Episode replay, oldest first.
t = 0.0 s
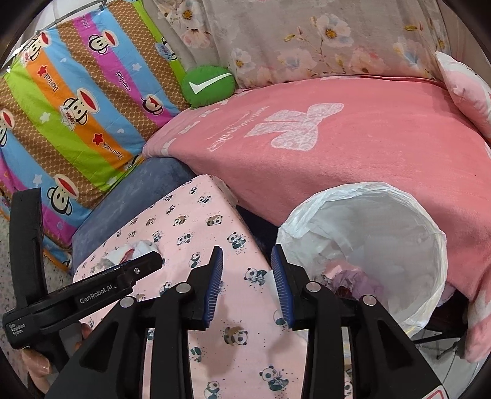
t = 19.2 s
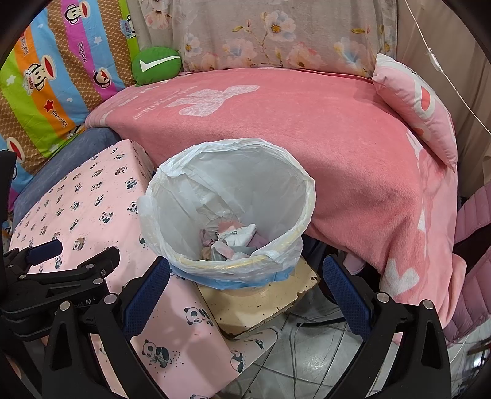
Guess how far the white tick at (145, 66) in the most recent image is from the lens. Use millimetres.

845 mm

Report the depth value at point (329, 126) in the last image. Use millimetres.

321 mm

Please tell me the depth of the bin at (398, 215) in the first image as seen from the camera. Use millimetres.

232 mm

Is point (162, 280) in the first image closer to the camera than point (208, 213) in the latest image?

Yes

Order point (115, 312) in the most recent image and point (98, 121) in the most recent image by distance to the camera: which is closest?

Point (115, 312) in the most recent image

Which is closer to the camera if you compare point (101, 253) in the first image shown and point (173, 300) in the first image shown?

Point (173, 300) in the first image shown

